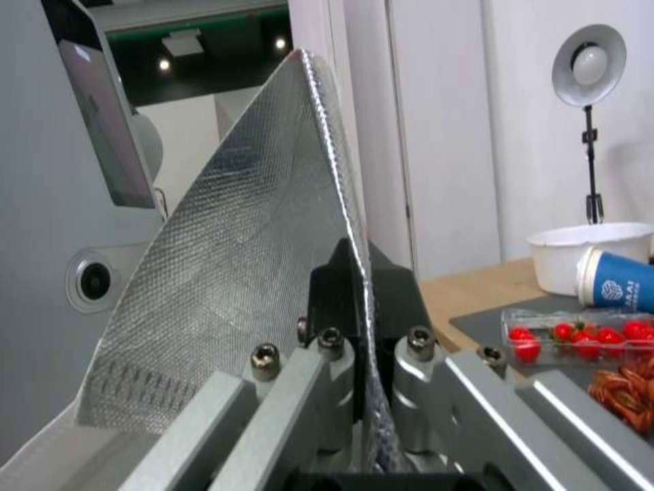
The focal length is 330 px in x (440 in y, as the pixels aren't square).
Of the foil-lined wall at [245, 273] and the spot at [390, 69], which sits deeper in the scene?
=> The spot at [390, 69], by depth.
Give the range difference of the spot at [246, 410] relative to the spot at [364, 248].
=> Just about -0.04 m.
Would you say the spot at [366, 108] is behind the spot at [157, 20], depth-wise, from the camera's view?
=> Nope
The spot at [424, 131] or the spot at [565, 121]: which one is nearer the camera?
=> the spot at [565, 121]
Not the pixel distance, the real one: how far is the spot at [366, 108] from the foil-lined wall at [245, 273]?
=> About 1.32 m, straight-line.
